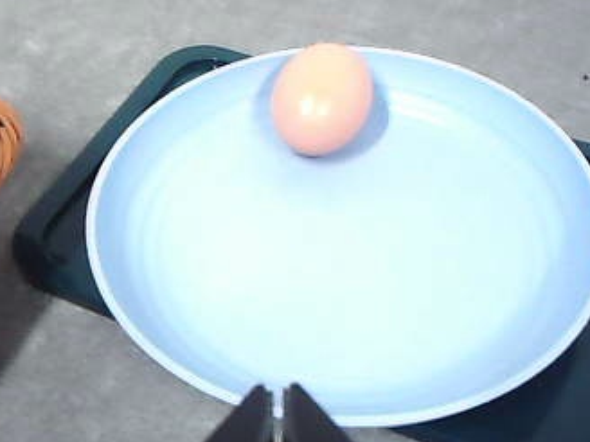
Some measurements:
As far as I can tell, the spot at pixel x=234, y=126 is 372 millimetres from the camera.
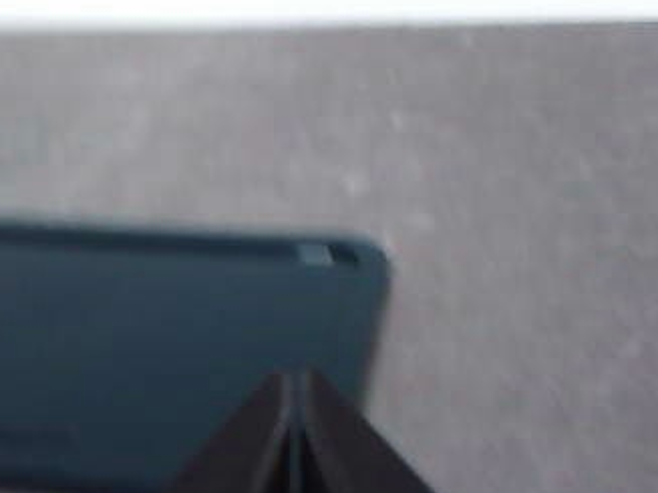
As far as I can tell, the spot at pixel x=636, y=226 is 441 millimetres from the camera.
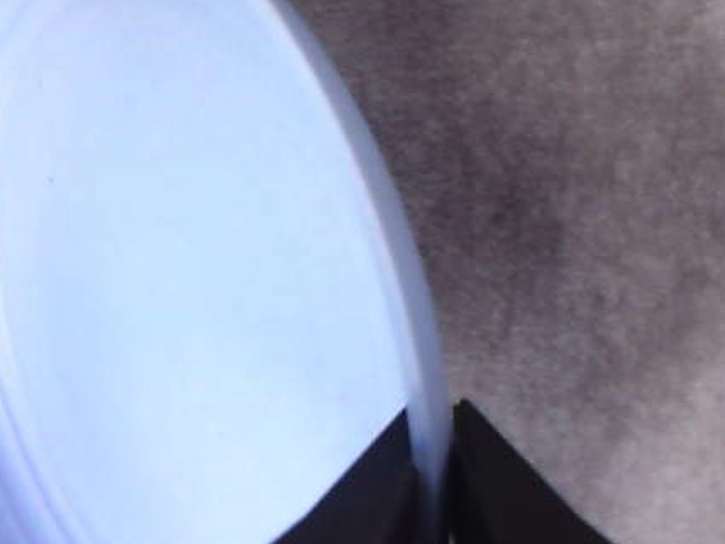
As far as I can tell, the spot at pixel x=224, y=187 is 154 millimetres from the camera.
